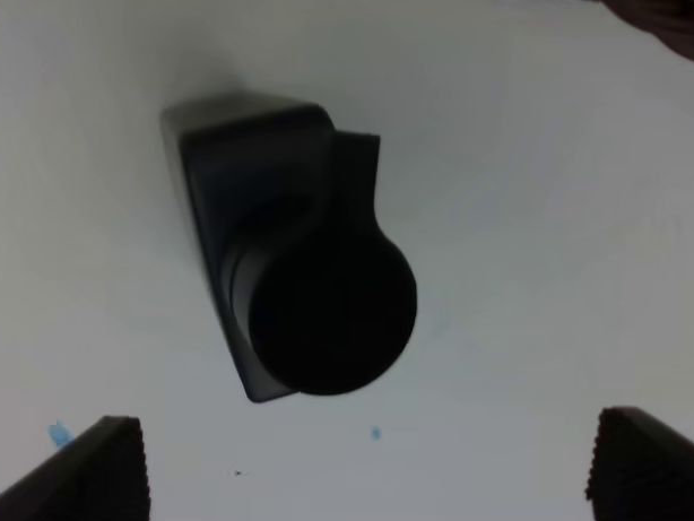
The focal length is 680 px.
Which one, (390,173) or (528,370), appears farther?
(528,370)

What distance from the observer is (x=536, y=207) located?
0.862 feet

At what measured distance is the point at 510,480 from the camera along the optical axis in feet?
0.98

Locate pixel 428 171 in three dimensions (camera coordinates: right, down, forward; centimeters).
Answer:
(2.9, -3.2, 24.6)

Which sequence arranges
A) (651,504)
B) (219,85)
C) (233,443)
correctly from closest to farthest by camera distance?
(651,504) < (219,85) < (233,443)

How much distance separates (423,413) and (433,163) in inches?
3.95

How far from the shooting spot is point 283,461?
0.863 ft

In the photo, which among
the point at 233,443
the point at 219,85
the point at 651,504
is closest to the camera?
the point at 651,504

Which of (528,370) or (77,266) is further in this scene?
(528,370)

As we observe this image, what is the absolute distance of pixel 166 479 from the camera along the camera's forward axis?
0.822ft

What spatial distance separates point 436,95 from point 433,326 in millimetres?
86

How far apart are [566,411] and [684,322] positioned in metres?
0.07

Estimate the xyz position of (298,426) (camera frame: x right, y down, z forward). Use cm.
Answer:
(-1.8, 6.3, 26.0)

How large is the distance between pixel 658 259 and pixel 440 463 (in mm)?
124

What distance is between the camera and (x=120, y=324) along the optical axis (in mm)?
229

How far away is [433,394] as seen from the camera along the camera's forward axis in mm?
273

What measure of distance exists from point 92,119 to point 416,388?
15.2 cm

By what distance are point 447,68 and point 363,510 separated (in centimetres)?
17.6

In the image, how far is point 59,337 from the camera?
225mm

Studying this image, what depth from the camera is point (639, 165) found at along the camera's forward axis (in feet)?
0.89

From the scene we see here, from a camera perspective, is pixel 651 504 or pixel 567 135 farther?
pixel 567 135

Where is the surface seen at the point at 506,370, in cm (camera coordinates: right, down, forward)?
(6.5, 4.5, 28.0)

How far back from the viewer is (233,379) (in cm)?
24.7
